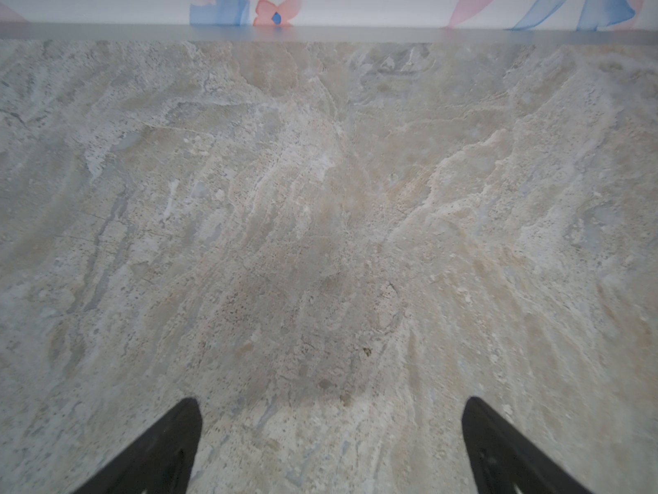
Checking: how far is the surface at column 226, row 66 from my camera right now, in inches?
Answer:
8.4 inches
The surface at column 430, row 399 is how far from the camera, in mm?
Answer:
150 millimeters
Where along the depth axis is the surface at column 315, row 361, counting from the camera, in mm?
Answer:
153 millimeters
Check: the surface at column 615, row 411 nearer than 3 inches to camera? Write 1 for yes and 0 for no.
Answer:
0
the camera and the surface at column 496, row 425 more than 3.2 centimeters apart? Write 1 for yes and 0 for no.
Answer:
1
